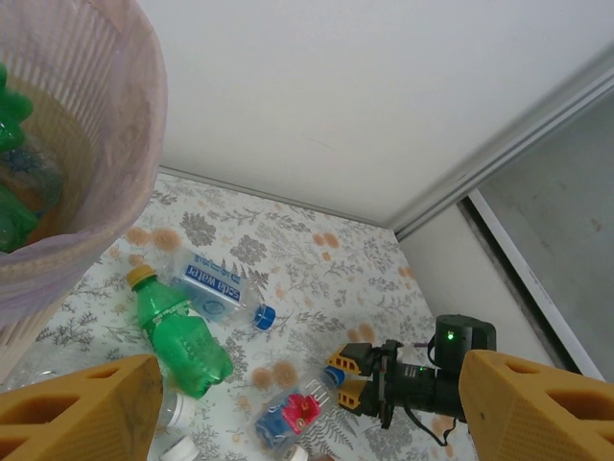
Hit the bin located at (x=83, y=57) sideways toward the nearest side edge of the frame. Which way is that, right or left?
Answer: left
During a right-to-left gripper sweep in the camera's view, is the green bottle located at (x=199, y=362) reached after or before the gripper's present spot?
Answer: after
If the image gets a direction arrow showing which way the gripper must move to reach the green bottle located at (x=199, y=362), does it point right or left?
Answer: left
